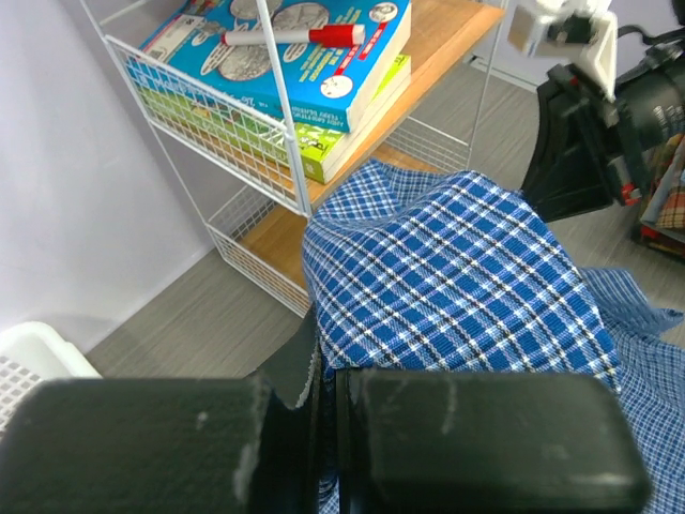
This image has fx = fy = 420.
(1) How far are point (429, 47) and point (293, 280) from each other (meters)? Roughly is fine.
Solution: 0.30 meters
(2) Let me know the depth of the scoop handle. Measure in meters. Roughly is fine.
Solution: Not found
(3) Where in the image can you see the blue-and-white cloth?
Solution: (460, 268)
